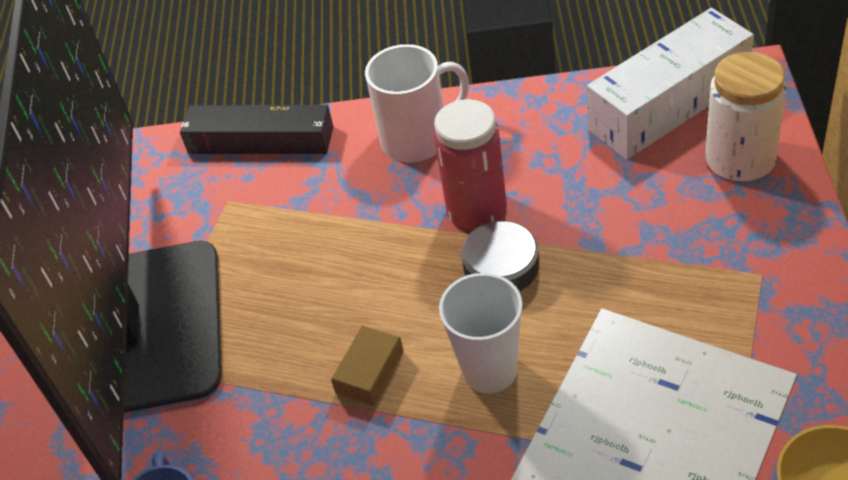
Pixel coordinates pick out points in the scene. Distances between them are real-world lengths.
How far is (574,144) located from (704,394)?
0.38m

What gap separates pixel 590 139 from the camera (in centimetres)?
144.0

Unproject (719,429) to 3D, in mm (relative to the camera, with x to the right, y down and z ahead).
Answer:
(289, 185, 1163)

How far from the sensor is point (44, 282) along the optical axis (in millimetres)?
1005

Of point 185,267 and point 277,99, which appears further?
point 277,99

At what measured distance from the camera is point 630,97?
137.2cm

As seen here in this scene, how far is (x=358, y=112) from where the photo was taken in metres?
1.52

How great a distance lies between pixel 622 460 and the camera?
1155 millimetres

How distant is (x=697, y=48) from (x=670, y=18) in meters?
1.58

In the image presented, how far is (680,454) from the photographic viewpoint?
1.15 meters

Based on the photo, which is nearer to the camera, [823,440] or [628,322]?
[823,440]

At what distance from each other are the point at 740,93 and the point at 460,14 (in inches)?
72.52

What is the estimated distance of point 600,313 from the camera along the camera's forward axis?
127.0 cm

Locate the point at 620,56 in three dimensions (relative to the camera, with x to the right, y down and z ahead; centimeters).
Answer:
(47.4, -44.3, 286.8)

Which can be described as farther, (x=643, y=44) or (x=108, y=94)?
(x=643, y=44)

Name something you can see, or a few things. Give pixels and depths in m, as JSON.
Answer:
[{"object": "cup", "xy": [483, 317], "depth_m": 1.222}, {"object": "box", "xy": [662, 83], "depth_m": 1.380}]

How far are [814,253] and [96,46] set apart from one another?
825 millimetres

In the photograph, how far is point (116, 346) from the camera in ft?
3.89
